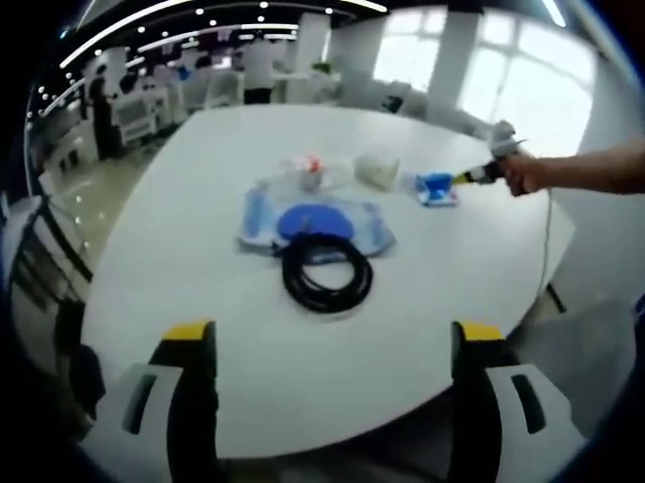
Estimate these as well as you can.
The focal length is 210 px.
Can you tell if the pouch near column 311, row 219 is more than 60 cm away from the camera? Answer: Nope
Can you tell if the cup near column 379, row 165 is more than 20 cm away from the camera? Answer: Yep
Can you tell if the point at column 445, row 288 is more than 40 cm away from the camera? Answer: Nope
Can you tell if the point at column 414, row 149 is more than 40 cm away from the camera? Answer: Yep
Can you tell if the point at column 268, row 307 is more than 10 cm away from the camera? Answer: Yep
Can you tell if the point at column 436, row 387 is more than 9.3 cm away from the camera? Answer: Yep
